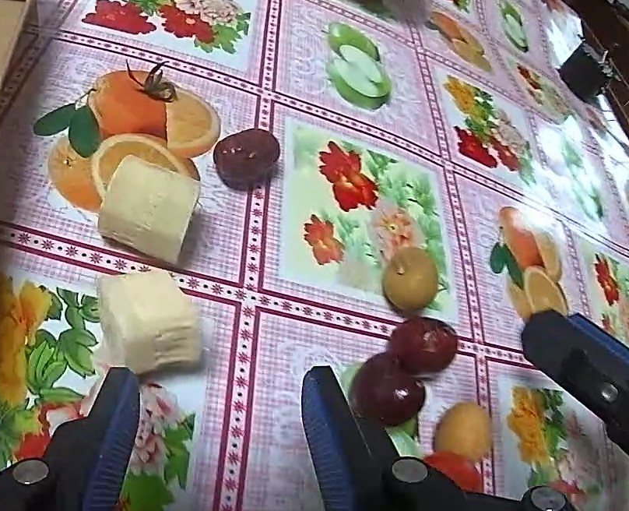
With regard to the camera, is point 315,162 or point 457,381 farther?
point 315,162

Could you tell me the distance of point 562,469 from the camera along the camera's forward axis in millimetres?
223

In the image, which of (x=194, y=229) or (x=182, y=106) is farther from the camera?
(x=182, y=106)

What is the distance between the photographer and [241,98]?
240 millimetres

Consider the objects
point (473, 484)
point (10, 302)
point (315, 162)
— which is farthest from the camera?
point (315, 162)

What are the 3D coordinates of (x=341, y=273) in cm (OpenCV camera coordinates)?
(1.2, 0.8, 21.4)

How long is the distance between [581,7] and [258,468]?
159.1 centimetres

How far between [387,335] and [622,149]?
1.626 feet

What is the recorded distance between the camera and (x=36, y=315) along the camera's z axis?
5.61 inches

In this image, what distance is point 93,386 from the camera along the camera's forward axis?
0.14 m

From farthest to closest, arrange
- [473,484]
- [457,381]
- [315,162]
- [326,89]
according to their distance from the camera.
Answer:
[326,89]
[315,162]
[457,381]
[473,484]

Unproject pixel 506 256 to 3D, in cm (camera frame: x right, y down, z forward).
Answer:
(12.0, 0.1, 28.2)

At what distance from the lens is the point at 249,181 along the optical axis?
0.705ft

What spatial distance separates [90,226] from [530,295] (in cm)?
24.8

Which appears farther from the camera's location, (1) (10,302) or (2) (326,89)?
(2) (326,89)

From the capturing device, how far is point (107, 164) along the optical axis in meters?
0.18

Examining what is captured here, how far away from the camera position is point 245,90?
0.805 feet

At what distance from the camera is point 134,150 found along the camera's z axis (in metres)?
0.19

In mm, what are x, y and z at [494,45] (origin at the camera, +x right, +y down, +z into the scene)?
(207, -224, 467)

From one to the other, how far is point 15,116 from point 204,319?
0.12 m

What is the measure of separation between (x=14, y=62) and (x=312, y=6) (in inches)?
8.51

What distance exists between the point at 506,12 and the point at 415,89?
322 millimetres

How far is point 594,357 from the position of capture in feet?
0.44
